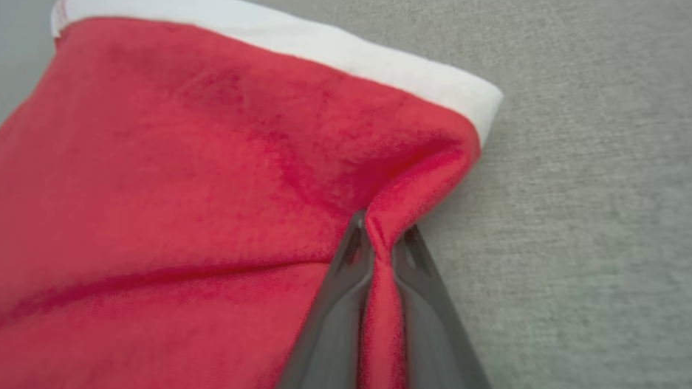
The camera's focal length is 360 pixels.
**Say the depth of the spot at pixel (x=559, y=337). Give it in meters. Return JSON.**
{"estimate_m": 0.079}

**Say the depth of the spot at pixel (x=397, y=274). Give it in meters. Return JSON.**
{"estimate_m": 0.077}

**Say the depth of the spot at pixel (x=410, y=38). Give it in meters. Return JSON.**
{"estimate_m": 0.159}

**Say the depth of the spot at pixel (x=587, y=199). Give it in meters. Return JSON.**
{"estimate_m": 0.094}

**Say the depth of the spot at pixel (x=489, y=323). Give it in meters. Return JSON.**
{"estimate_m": 0.085}

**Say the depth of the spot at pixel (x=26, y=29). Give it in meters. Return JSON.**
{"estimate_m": 0.685}

